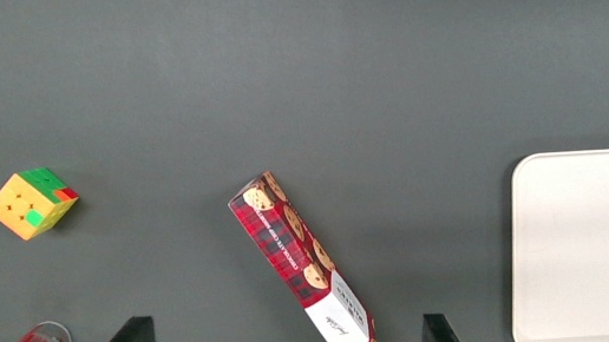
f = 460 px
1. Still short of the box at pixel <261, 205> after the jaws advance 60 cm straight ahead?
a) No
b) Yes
a
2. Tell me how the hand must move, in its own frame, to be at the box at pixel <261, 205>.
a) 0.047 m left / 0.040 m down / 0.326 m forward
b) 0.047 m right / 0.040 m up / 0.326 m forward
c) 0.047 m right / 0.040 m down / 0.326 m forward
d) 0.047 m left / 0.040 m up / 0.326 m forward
a
